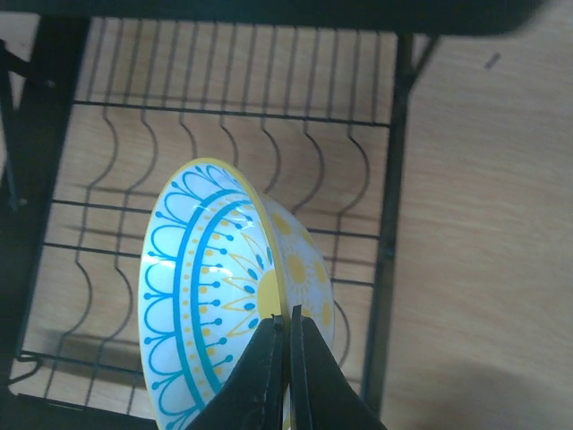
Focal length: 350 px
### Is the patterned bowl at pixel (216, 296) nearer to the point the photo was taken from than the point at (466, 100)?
yep

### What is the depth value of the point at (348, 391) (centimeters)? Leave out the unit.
5.6

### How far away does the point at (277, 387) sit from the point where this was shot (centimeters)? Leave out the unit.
6.7

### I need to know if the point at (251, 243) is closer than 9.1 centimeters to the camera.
nope

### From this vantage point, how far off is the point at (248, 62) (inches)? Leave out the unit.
12.7

